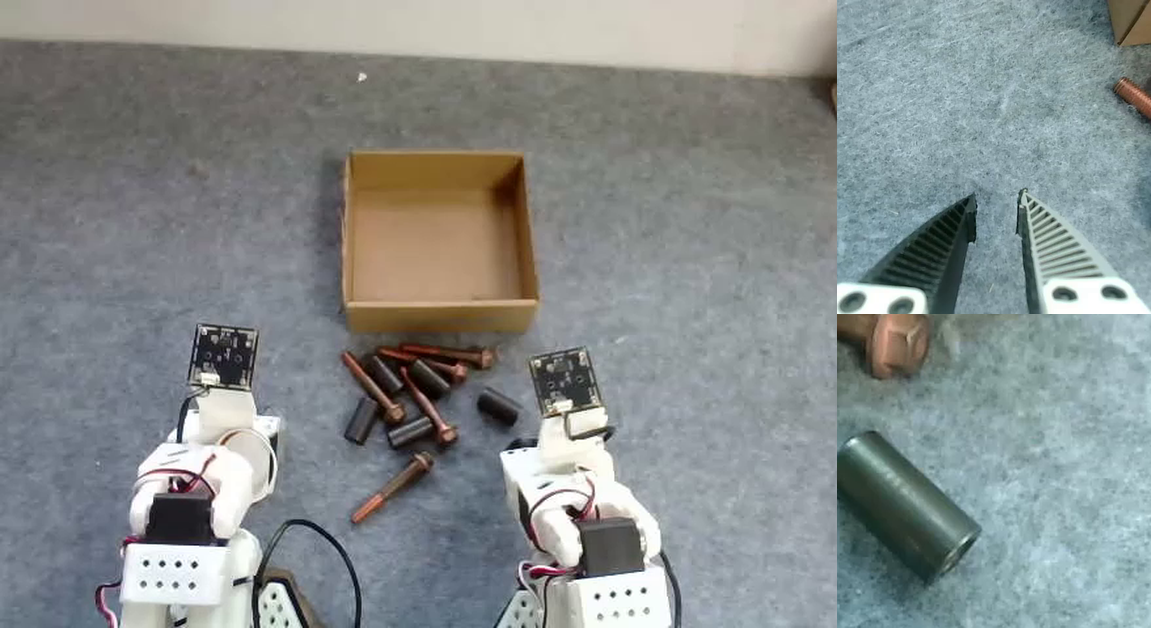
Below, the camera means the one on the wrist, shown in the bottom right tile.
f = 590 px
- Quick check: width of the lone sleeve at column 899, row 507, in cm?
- 1.7 cm
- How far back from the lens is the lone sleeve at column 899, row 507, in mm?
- 127 mm
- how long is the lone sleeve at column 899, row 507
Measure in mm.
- 35 mm
